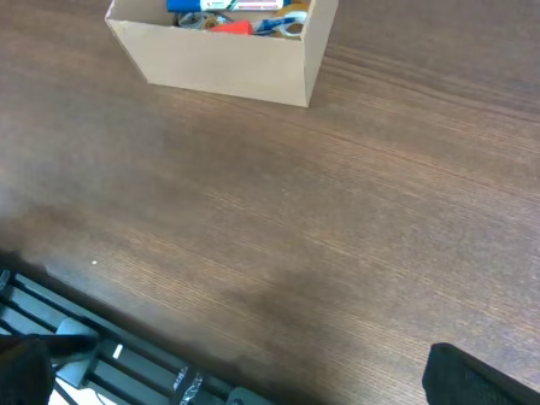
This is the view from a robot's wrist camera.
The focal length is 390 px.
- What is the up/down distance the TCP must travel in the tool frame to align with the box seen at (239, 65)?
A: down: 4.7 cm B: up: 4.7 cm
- B
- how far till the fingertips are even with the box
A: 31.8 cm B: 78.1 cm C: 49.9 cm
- A
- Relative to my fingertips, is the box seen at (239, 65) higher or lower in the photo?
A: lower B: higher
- B
